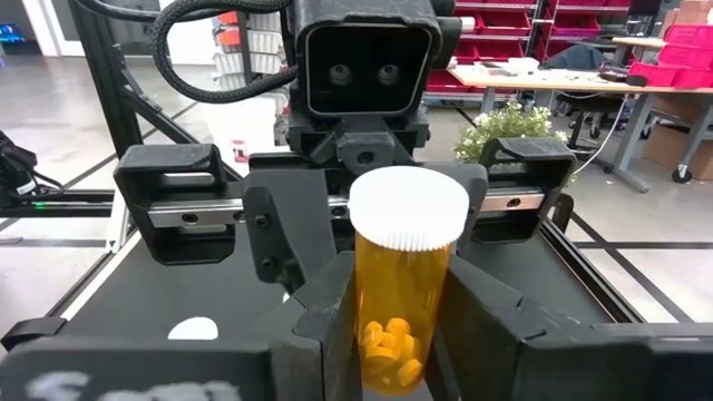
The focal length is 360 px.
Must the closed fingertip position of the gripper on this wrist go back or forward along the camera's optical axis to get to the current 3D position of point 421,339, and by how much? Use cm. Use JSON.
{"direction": "back", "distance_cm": 2.0}

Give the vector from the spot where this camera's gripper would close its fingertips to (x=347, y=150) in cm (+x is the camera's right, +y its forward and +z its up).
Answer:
(-1.5, 2.5, 3.8)

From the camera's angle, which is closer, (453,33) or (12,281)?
(453,33)

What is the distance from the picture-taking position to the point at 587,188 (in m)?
2.725

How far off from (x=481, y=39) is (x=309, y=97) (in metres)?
4.650

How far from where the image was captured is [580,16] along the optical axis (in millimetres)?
4285

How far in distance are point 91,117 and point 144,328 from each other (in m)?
4.566

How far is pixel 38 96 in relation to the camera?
15.145ft

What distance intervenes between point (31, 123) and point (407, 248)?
16.760ft

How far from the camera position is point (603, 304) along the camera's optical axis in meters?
0.486

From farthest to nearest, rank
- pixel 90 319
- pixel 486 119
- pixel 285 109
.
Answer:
pixel 285 109
pixel 486 119
pixel 90 319

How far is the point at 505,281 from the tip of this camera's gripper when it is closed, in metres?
0.478

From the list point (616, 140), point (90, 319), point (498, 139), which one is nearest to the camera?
point (498, 139)

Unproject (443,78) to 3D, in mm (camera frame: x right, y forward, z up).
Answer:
(1068, 4474, 1542)

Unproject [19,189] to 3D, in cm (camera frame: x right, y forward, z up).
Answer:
(-60.7, 64.0, 2.3)

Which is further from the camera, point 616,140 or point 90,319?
point 616,140

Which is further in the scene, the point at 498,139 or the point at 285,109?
the point at 285,109

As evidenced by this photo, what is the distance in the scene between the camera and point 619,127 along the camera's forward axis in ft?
10.802

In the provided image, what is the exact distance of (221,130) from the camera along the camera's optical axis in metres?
2.250

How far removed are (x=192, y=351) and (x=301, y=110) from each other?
12.3 cm

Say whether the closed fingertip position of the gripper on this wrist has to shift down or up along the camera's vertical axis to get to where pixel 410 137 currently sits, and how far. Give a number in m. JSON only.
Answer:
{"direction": "up", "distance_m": 0.046}

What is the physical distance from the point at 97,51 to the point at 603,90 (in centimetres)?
275.3

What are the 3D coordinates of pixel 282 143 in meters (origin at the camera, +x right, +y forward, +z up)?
(-0.632, 3.009, 0.495)

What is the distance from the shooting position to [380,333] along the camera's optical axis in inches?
3.45

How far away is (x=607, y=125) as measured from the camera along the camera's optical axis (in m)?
3.347

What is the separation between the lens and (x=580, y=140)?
329.9 cm

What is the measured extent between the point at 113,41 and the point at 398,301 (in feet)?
2.087
